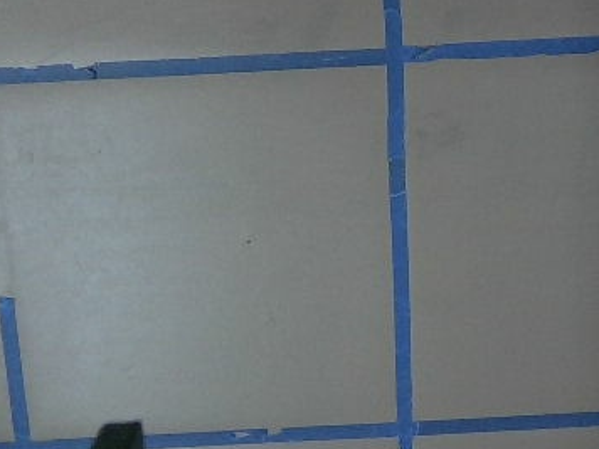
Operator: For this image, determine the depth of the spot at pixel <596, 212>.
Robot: 48.1 centimeters
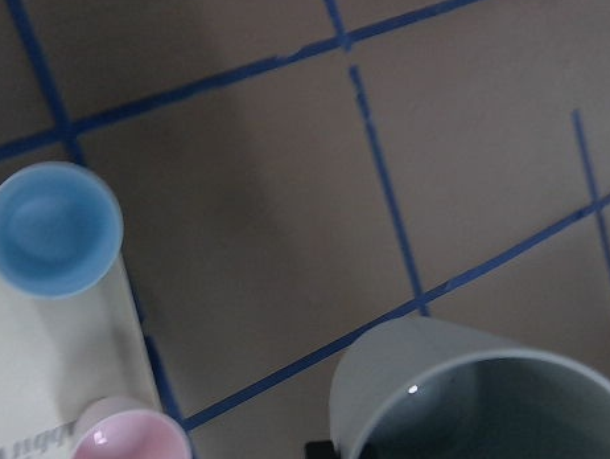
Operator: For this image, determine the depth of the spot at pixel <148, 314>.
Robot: 46.2 centimeters
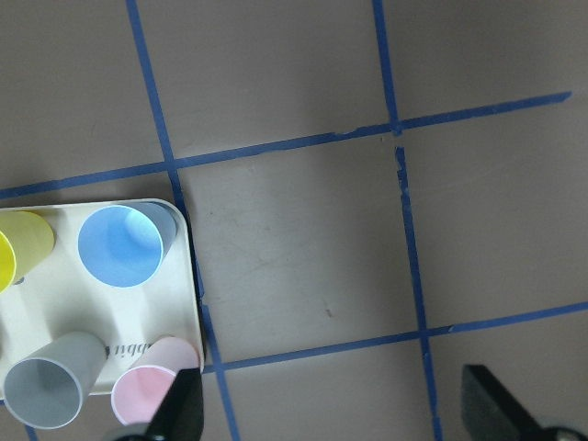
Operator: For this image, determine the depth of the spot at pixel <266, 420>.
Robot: 51.0 centimeters
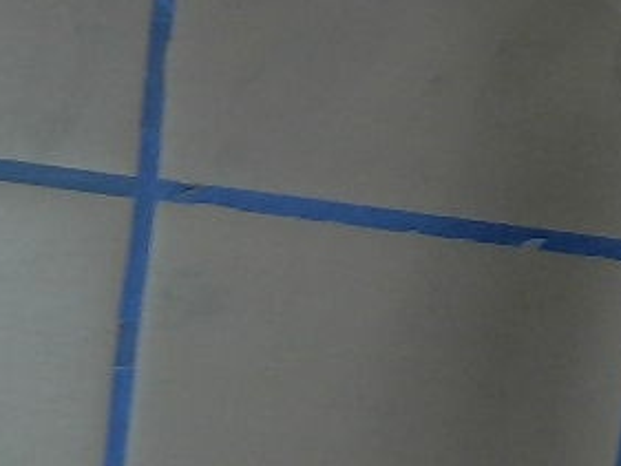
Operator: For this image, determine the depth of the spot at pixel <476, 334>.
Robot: 48.4 centimeters
